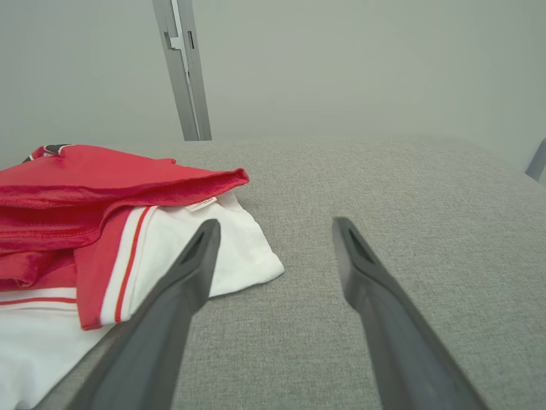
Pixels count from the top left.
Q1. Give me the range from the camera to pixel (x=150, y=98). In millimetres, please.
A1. Its depth is about 687 mm.

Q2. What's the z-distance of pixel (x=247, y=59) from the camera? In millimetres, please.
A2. Looks like 645 mm.

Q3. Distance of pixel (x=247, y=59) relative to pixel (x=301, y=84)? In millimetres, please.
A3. It comes to 141 mm.

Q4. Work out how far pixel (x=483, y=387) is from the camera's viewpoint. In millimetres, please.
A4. About 161 mm.

